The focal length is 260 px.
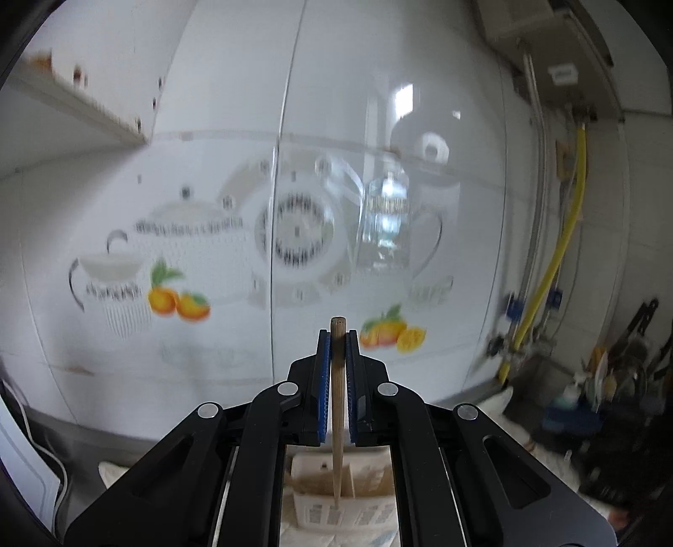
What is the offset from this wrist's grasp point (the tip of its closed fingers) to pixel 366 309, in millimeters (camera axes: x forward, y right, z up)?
(154, 30, -6)

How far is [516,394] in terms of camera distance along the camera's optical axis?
47.8 cm

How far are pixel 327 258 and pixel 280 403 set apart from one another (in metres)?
0.190

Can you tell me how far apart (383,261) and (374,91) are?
0.615 feet

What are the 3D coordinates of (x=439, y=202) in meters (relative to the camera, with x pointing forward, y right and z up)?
(0.285, 0.119, 0.083)

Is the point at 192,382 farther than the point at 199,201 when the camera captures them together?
Yes

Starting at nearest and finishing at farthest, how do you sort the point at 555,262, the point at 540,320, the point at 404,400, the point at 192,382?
1. the point at 404,400
2. the point at 192,382
3. the point at 555,262
4. the point at 540,320

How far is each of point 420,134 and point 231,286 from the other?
0.848 ft

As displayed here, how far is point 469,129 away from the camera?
277mm

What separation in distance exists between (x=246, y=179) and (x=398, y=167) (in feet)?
0.509

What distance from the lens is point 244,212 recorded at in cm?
21.5

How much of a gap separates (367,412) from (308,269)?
7.41 inches

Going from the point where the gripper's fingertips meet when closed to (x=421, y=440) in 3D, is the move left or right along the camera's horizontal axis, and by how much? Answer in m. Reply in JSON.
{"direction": "right", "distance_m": 0.022}

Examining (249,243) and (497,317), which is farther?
(497,317)

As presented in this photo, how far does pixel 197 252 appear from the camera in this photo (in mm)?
208

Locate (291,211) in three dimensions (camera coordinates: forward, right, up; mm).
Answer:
(230, -44, 55)

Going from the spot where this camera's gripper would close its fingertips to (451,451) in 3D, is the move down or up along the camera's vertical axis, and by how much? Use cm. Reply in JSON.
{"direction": "down", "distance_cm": 1.9}

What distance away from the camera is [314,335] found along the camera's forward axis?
0.270 m

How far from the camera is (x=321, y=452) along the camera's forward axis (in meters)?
0.287

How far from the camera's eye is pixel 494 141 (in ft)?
0.976

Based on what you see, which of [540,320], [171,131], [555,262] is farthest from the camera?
[540,320]

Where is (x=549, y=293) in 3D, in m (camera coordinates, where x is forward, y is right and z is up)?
(0.399, 0.426, -0.043)

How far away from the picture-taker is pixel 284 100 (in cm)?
19.9

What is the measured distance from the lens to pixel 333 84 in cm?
20.9

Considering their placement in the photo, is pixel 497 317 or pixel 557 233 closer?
pixel 497 317

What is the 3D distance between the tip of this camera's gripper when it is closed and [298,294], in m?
0.129

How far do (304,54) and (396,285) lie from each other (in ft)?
0.896
